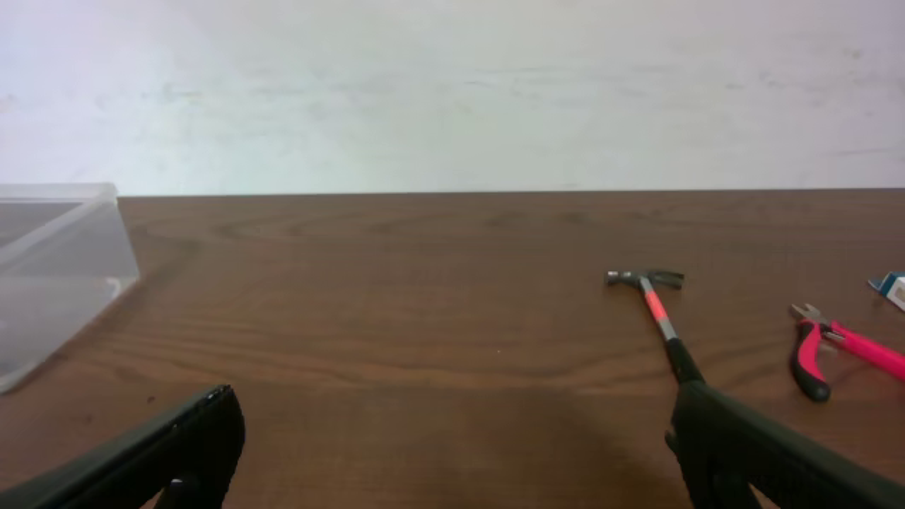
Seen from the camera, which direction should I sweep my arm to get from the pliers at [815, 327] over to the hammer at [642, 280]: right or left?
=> left
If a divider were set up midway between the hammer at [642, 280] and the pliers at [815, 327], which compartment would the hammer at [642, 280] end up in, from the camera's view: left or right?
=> left
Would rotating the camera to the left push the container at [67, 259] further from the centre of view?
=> no
